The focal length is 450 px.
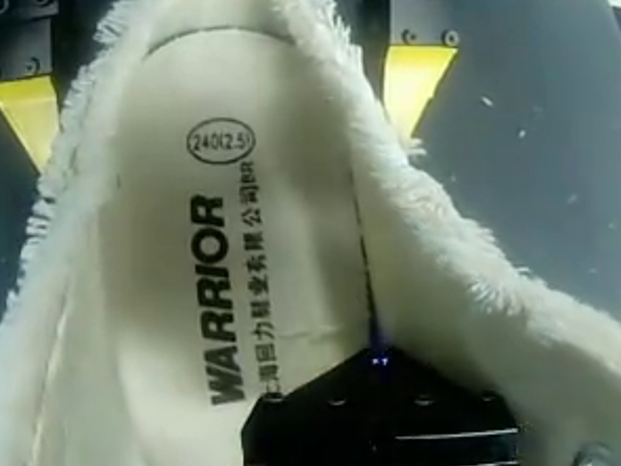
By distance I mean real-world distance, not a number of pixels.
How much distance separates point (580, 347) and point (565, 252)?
121 millimetres

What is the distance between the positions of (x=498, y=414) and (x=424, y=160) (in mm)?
95

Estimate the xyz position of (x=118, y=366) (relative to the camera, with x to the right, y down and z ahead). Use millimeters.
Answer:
(-47, 33, 98)

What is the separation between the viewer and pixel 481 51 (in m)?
0.159

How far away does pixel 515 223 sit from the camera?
155mm

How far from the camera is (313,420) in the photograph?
0.083m

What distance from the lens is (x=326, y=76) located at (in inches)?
3.64

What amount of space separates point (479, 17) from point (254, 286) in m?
0.142

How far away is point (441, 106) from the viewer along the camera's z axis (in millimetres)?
152

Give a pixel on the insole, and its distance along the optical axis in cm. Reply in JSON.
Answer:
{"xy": [223, 305], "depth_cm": 10.7}

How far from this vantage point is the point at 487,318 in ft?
0.237

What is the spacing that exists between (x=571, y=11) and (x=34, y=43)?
0.230m

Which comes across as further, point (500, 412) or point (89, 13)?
point (89, 13)

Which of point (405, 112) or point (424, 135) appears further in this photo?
point (424, 135)

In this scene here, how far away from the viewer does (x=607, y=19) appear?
0.185 meters

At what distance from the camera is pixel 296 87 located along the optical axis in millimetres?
108

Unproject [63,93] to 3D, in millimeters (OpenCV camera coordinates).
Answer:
(-60, -31, 90)

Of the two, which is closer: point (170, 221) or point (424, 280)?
point (424, 280)
